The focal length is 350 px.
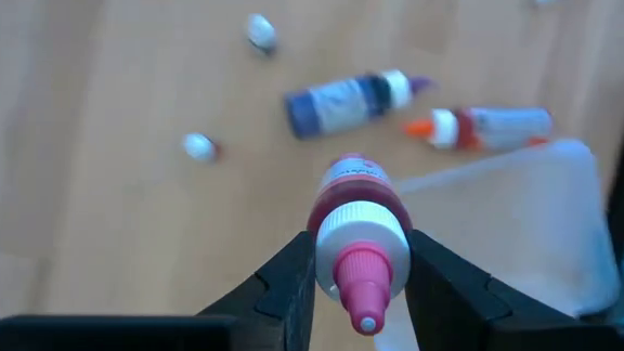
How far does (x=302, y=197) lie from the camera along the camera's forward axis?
0.995 ft

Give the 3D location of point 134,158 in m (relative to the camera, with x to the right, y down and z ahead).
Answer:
(-0.146, -0.014, 0.291)

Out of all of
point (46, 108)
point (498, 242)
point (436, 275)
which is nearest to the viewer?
point (436, 275)

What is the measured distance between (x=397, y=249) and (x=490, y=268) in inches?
10.86

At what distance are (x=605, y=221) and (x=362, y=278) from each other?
36.3cm

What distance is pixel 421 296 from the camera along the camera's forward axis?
8.4 cm

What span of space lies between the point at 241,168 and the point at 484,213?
222 mm

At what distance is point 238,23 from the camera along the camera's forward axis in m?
0.293

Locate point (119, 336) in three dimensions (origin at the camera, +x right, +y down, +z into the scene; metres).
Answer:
(-0.020, 0.016, 0.035)

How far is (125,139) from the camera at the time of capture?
0.949 ft

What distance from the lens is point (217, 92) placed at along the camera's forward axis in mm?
294

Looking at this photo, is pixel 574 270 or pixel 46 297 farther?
pixel 574 270

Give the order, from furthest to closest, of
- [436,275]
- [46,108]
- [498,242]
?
[498,242] → [46,108] → [436,275]

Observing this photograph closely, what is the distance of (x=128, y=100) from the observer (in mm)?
288

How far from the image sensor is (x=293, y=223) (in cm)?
30.4

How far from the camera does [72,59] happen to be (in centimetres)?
28.3

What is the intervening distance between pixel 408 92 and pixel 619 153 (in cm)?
22.3

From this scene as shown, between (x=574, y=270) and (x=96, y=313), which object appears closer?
(x=96, y=313)

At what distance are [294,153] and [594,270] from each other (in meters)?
0.306

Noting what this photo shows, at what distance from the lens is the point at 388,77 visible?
10.92 inches

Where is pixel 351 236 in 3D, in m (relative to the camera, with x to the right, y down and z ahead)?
(0.011, 0.017, 0.095)

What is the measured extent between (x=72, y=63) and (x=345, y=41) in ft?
0.730

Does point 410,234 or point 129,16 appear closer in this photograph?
point 410,234
